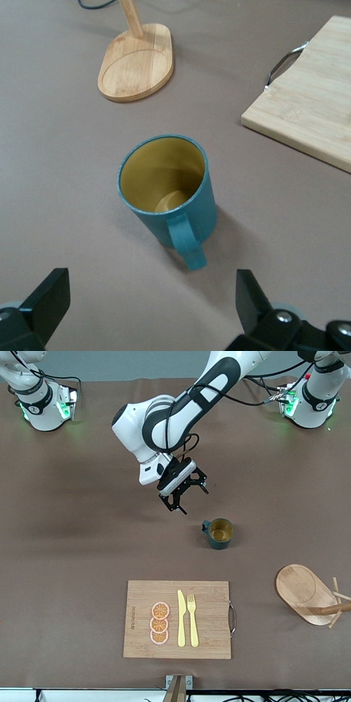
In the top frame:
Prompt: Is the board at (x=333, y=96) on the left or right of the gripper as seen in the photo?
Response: right

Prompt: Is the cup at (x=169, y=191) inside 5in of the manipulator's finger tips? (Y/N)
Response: N

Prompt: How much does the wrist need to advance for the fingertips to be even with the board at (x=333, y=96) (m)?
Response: 0.193

